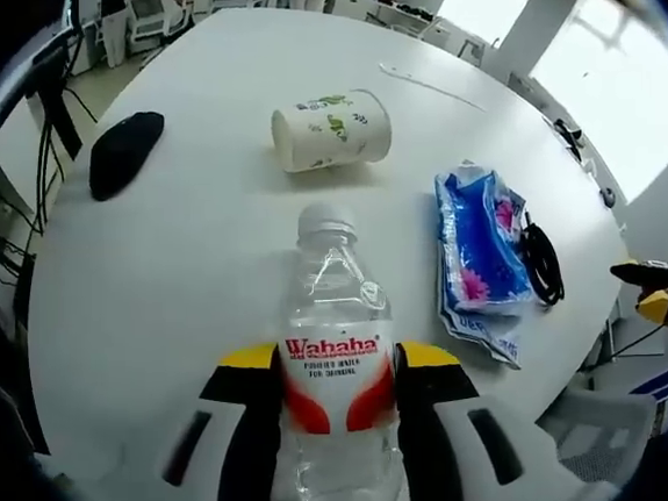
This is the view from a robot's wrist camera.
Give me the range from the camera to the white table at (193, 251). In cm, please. In this image, the depth of the white table at (193, 251) is roughly 15 centimetres.
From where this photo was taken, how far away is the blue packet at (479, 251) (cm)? The camera sees the blue packet at (479, 251) at a depth of 18 centimetres.
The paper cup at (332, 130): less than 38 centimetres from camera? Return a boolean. True
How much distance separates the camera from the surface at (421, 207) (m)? The surface at (421, 207) has a depth from the camera of 0.22 metres.
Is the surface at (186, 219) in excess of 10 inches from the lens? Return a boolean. False
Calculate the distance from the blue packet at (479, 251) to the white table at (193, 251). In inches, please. Measured point to point, the blue packet at (479, 251) and the white table at (193, 251) are 9 inches apart.
